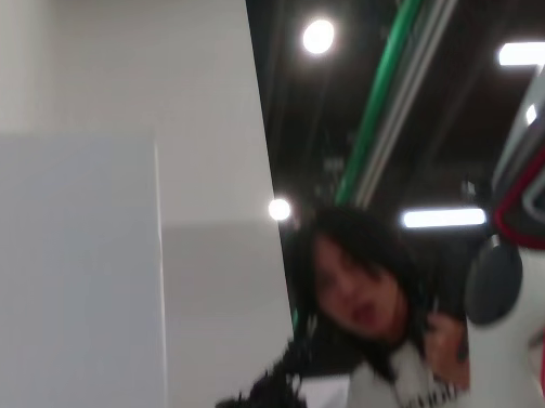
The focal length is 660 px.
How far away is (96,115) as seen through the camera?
240.7 centimetres

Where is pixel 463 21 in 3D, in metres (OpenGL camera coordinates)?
(1.117, 1.079, -3.945)

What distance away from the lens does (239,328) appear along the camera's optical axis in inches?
77.49

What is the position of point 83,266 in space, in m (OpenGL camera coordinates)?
(-0.269, -0.090, -0.936)

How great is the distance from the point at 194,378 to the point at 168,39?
143.7 cm

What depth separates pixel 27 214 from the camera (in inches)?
38.00

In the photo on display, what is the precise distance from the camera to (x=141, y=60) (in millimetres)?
2595

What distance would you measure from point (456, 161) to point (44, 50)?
131.12 inches

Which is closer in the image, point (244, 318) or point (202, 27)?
point (244, 318)

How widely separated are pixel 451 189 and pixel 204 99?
3.125 meters

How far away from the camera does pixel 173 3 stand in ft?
9.239

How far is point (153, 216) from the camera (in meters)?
1.002

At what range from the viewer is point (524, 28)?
400.6 centimetres

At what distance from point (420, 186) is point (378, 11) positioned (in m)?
1.502

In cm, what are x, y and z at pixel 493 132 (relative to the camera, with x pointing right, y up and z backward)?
(153.1, 49.9, -468.5)

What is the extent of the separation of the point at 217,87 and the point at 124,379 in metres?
1.823

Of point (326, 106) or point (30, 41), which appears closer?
point (30, 41)

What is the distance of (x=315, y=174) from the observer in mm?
5456

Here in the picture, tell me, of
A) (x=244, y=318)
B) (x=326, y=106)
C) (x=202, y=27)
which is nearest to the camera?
(x=244, y=318)

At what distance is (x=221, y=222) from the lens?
2.176 metres

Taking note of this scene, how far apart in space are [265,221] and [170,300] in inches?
16.46

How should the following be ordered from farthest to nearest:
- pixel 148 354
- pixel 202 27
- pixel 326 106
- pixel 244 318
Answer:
pixel 326 106 > pixel 202 27 > pixel 244 318 > pixel 148 354

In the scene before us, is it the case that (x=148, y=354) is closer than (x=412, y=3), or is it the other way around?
(x=148, y=354)
